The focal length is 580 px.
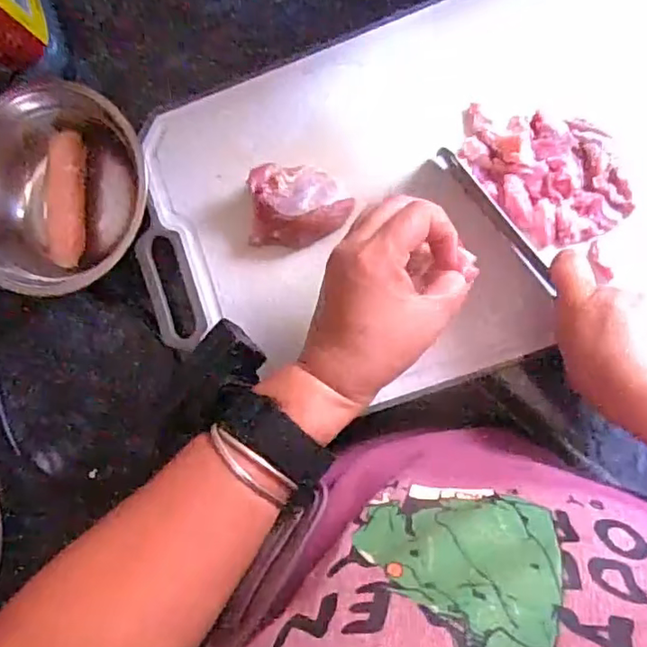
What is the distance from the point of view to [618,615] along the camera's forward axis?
18.9cm

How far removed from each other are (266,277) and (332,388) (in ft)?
0.440

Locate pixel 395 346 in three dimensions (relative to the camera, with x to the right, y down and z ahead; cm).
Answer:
(3.7, 1.2, 30.5)

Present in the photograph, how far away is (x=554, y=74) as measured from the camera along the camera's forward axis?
406 mm

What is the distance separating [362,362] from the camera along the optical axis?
0.302 meters

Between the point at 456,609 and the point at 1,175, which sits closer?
the point at 456,609

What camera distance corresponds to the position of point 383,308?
0.297 metres

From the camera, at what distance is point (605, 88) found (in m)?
0.401

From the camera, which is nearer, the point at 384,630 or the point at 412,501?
the point at 384,630

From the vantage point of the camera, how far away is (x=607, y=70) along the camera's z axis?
0.401 m

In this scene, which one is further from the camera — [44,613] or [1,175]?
[1,175]

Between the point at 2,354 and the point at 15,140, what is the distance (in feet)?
0.525

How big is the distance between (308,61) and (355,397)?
0.251 meters

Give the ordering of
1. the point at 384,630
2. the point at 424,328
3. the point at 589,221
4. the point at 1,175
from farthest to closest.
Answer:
the point at 1,175 → the point at 589,221 → the point at 424,328 → the point at 384,630

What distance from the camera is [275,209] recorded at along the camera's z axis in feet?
1.283

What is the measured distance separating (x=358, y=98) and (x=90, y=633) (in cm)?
35.7

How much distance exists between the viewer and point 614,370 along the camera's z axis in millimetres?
309

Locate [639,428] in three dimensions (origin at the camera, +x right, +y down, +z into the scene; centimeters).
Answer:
(16.4, 5.4, 30.3)

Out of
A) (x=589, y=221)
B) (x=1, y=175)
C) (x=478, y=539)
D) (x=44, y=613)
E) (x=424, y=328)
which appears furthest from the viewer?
(x=1, y=175)

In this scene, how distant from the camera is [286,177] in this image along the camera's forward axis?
0.395 m

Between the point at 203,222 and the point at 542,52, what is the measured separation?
0.877ft

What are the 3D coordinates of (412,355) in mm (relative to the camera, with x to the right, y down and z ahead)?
(47, 17, 311)

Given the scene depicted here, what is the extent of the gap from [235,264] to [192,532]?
0.199 metres
